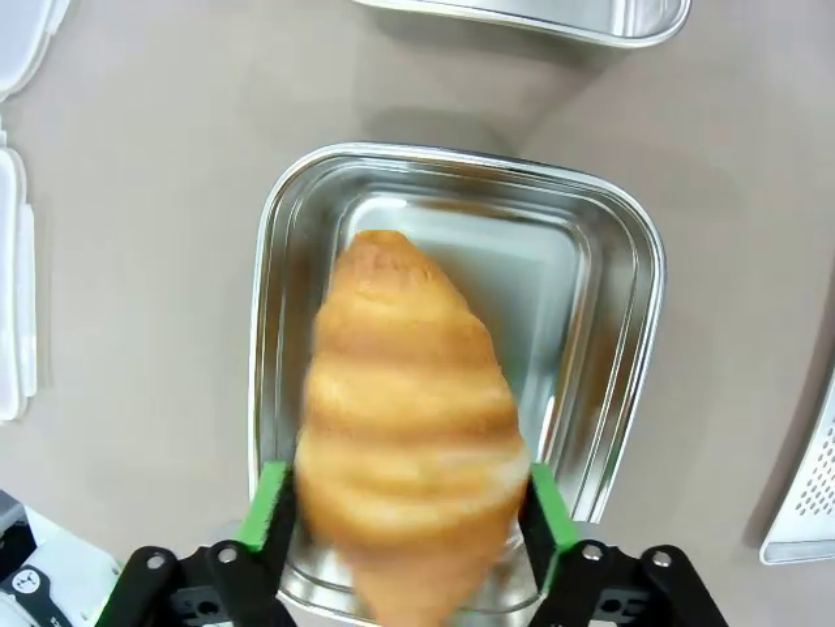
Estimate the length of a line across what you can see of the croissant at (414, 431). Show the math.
Actual size ≈ 5.9 cm
Edge pixels: (303, 418), (525, 445)
Size in pixels = sqrt((525 - 303)^2 + (445 - 418)^2) = 224 px
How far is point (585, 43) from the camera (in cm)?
16.0
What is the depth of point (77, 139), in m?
0.20
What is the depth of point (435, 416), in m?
0.11
